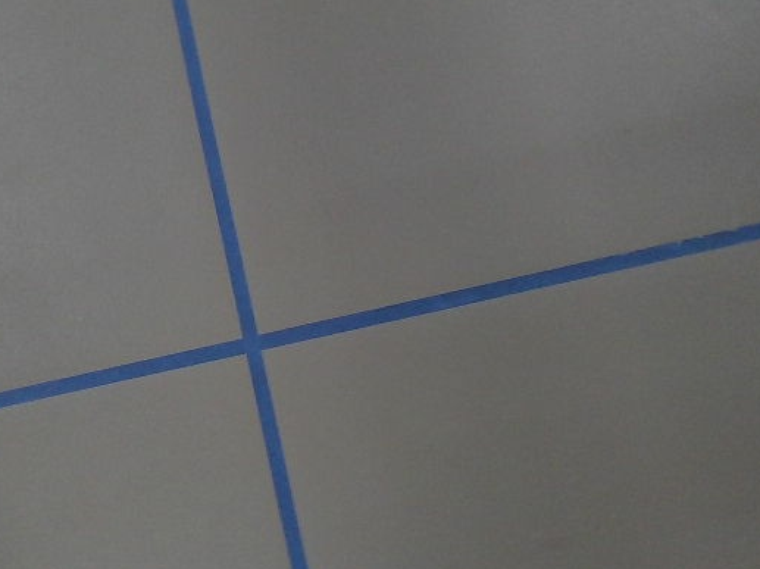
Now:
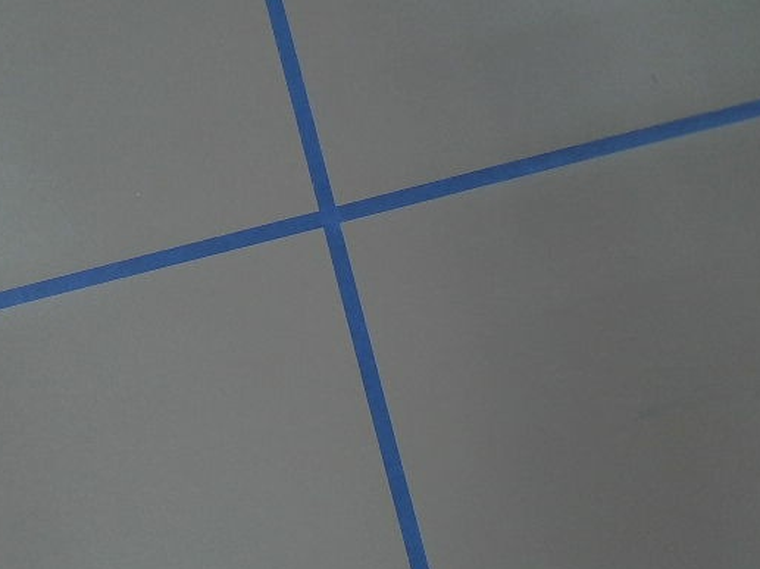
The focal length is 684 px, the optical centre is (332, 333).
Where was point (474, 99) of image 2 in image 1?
[392, 236]
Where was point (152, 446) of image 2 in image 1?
[78, 554]
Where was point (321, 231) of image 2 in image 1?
[243, 357]
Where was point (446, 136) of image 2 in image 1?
[364, 271]
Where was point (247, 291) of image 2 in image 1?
[173, 412]
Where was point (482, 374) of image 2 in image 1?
[389, 500]
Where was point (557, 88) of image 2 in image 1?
[472, 228]
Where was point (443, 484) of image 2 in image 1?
out of view
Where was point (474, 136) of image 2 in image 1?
[390, 271]
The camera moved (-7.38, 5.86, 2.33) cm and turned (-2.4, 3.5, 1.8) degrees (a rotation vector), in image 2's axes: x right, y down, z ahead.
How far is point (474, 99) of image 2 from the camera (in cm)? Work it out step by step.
Match in image 1: (392, 236)
Lens distortion: small
Without the rotation = (392, 236) rotated by (2.4, -3.5, -1.8) degrees = (347, 206)
Shift in x = 347 - 474 = -127 px
Pixels from centre = 347 - 332 = 15 px
Depth = (focal length * move right - pixels from centre * move ahead) / shift = (684 * (-7.38) - 15 * 2.33) / (-127) = (-5047.92 - 34.95) / (-127) = -5082.87 / (-127) = 40.0 cm
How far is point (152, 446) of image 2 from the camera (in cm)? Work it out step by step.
Match in image 1: (78, 554)
Lens distortion: small
Without the rotation = (78, 554) rotated by (2.4, -3.5, -1.8) degrees = (40, 536)
Shift in x = 40 - 152 = -112 px
Pixels from centre = 40 - 332 = -292 px
Depth = (focal length * move right - pixels from centre * move ahead) / shift = (684 * (-7.38) - (-292) * 2.33) / (-112) = (-5047.92 - (-680.36)) / (-112) = -4367.56 / (-112) = 39.0 cm
